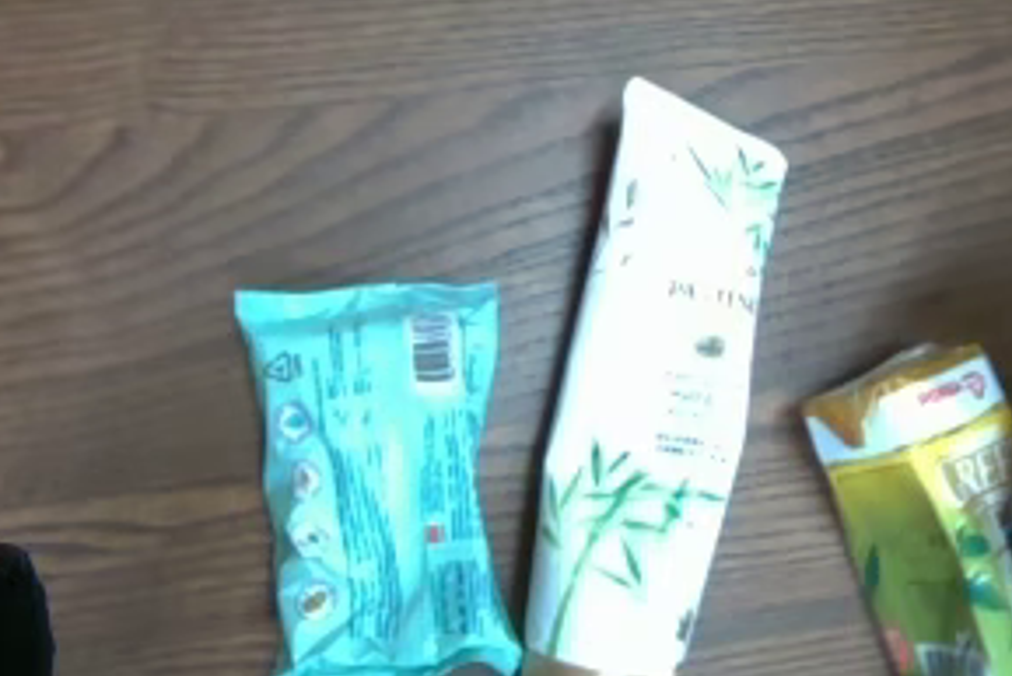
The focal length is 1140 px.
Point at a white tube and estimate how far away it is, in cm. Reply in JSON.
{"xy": [646, 429], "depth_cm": 36.5}
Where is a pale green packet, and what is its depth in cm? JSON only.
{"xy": [376, 352], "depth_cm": 36.6}
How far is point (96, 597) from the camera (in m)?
0.360
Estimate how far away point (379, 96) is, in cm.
40.5
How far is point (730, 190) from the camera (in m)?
0.391
